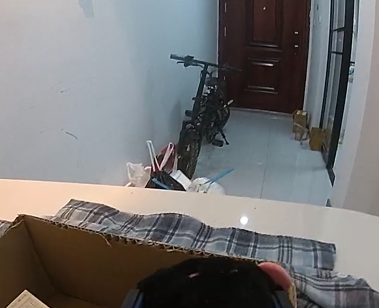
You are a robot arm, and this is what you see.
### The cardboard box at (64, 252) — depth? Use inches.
About 7.8 in

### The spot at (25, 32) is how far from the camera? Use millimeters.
About 856 mm

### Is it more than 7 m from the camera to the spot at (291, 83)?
Nope

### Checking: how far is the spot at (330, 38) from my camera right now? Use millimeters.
About 2382 mm

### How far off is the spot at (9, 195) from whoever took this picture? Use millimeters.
About 447 mm

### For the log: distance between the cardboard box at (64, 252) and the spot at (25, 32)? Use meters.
About 0.977 m

